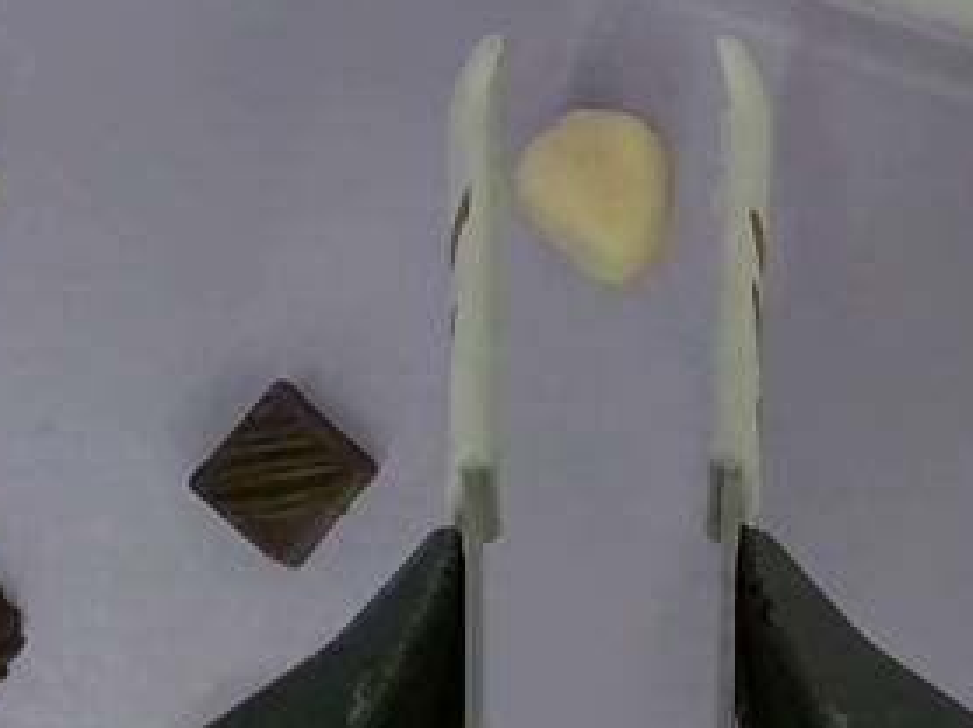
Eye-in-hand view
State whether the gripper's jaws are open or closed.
Open
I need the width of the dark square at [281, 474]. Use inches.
1.0
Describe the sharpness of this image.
The image is somewhat soft and blurry, with little fine detail.
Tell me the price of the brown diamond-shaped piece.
Can't tell from the photo
